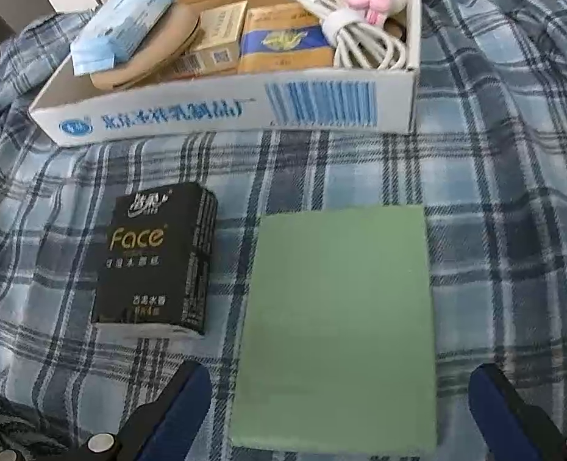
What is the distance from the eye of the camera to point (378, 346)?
12.2cm

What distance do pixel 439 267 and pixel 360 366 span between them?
0.163 feet

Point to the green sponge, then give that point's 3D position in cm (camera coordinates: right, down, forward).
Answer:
(338, 328), at (1.9, 3.5, 12.9)

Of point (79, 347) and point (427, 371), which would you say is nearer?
point (427, 371)

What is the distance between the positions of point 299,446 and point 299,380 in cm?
2.4

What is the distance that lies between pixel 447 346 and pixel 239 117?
0.141m

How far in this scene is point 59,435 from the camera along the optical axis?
5.43 inches

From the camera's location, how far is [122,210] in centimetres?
16.2

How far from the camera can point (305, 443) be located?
0.112 m

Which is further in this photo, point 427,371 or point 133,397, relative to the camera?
point 133,397

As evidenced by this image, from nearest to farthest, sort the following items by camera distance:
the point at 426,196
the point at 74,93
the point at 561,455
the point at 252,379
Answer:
1. the point at 561,455
2. the point at 252,379
3. the point at 426,196
4. the point at 74,93

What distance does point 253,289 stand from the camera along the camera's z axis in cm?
14.6

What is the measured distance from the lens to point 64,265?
0.610 feet

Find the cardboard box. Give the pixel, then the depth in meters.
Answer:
(241, 108), 0.176 meters

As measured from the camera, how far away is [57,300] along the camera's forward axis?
0.576 ft

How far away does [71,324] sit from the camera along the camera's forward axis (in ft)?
0.546

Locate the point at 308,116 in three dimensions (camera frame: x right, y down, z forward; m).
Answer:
(0.011, -0.054, 0.173)

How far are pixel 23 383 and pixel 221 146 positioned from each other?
16.3 cm

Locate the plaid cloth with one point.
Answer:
(552, 224)

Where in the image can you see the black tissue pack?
(155, 264)

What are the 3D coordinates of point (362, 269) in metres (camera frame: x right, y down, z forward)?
(0.030, 0.015, 0.138)
